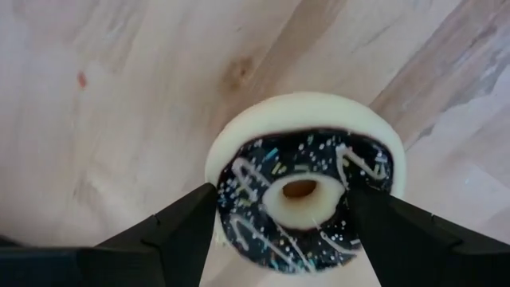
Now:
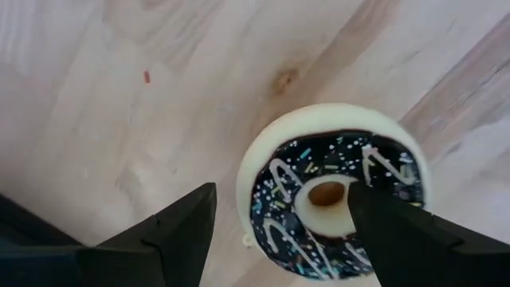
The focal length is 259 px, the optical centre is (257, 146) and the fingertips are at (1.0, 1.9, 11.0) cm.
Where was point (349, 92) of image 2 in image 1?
[312, 79]
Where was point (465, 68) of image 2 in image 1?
[436, 44]
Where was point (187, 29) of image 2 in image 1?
[119, 20]
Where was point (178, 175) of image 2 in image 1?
[139, 182]
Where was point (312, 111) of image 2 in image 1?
[278, 106]
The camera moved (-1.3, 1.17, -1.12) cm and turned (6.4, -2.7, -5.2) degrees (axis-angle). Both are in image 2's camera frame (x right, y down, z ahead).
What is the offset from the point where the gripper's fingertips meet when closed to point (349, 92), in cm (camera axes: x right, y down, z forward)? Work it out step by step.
Match in image 1: (312, 79)
Lens distortion: small
Without the rotation = (312, 79) rotated by (-6.4, 2.7, 5.2) degrees = (328, 114)
Shift in y = 114 - 92 = 22 px
Pixels from centre = 114 - 146 = -32 px
Depth = (focal length * move down - pixels from centre * move ahead) / shift = (259 * 1.17 - (-32) * (-1.12)) / 22 = (303.03 - 35.84) / 22 = 267.19 / 22 = 12.1 cm
Right of the camera = (x - centre x) * depth / focal length = (349 - 257) * 12.1 / 259 = 4.3 cm
Down from the camera = (y - centre y) * depth / focal length = (92 - 146) * 12.1 / 259 = -2.5 cm
Offset = (right, down, depth) - fingertips = (4.3, -2.5, 12.1) - (1.0, 1.9, 11.0) = (3.3, -4.4, 1.1) cm
Between the fingers? no
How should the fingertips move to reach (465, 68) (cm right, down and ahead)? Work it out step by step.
Match in image 1: (436, 44)
Lens distortion: small
Without the rotation = (436, 44) rotated by (-6.4, 2.7, 5.2) degrees = (455, 90)
Shift in y = 90 - 68 = 22 px
Pixels from centre = 90 - 146 = -56 px
Depth = (focal length * move down - pixels from centre * move ahead) / shift = (259 * 1.17 - (-56) * (-1.12)) / 22 = (303.03 - 62.72) / 22 = 240.31 / 22 = 10.9 cm
Right of the camera = (x - centre x) * depth / focal length = (465 - 257) * 10.9 / 259 = 8.8 cm
Down from the camera = (y - centre y) * depth / focal length = (68 - 146) * 10.9 / 259 = -3.3 cm
Offset = (right, down, depth) - fingertips = (8.8, -3.3, 10.9) - (1.0, 1.9, 11.0) = (7.8, -5.2, -0.1) cm
Between the fingers? no
